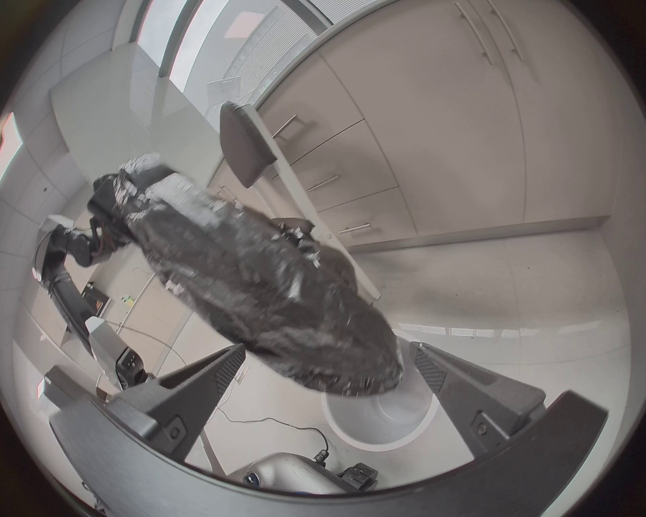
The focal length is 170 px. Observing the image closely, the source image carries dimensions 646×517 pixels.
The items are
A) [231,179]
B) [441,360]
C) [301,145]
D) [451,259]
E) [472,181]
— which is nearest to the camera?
[441,360]

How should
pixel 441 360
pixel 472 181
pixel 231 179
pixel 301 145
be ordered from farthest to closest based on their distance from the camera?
1. pixel 231 179
2. pixel 301 145
3. pixel 472 181
4. pixel 441 360

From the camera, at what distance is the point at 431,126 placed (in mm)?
314

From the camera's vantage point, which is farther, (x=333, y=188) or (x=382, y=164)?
(x=333, y=188)

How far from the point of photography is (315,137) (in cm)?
46.4

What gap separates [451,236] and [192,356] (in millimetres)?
2121

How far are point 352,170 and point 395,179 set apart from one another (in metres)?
0.14

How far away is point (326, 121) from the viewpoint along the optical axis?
41.0cm

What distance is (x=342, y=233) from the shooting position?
730 millimetres

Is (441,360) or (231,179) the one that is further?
(231,179)

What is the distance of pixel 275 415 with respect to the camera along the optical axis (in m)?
0.53

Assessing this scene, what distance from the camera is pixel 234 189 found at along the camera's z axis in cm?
81.7

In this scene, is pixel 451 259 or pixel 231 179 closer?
pixel 451 259

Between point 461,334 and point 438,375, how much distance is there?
52.6 cm

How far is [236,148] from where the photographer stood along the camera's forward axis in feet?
1.29

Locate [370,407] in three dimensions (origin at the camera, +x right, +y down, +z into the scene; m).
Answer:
(0.124, 0.387, 0.362)

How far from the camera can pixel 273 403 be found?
0.58 m

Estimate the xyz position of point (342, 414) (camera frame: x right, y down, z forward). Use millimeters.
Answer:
(40, 321, 284)

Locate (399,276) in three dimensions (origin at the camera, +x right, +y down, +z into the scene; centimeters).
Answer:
(31.7, 7.4, 68.1)

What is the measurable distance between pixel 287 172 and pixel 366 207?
0.33m

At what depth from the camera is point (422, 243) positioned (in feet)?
2.28

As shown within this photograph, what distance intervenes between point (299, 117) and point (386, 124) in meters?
0.25

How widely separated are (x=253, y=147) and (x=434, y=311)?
0.69 m
